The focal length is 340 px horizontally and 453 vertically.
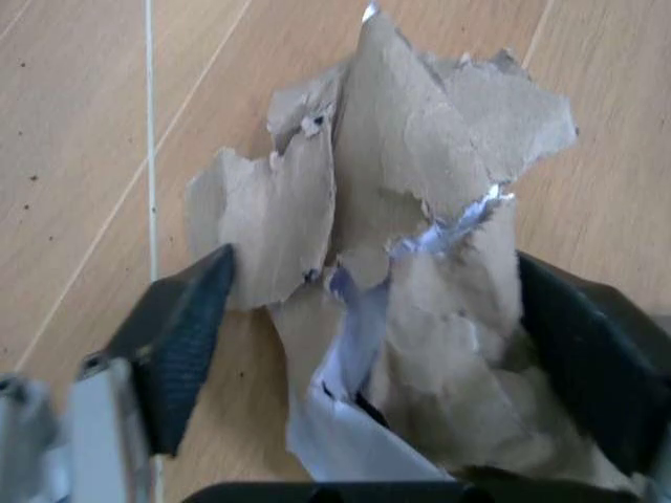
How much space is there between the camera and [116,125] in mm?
172

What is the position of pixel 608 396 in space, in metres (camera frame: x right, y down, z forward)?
(0.064, 0.025, 0.078)

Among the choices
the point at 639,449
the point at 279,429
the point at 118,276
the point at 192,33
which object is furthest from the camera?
the point at 192,33

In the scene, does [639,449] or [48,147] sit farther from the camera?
[48,147]

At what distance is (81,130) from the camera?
0.175m

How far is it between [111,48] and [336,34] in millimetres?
126

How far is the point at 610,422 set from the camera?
0.254 ft

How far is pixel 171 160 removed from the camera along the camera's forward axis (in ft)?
0.528

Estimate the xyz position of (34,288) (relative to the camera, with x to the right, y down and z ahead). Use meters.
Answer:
(-0.137, 0.011, 0.154)

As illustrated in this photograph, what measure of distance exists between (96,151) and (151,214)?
0.150 feet

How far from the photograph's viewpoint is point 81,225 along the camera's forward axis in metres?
0.159

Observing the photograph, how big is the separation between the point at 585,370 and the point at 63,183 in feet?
0.721

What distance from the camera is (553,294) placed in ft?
0.310

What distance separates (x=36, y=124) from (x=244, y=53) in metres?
0.118

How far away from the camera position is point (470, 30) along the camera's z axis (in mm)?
155

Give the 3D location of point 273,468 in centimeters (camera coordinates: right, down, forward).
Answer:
(-2.1, 5.8, 12.2)

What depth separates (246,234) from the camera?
12.5cm

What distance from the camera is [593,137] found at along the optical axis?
13.4 centimetres

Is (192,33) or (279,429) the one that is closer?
(279,429)

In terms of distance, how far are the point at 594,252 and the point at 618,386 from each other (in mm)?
62

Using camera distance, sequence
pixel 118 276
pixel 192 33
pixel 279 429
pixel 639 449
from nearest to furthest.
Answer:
pixel 639 449, pixel 279 429, pixel 118 276, pixel 192 33

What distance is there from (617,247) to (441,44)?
0.310ft

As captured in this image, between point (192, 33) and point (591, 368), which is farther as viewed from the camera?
point (192, 33)
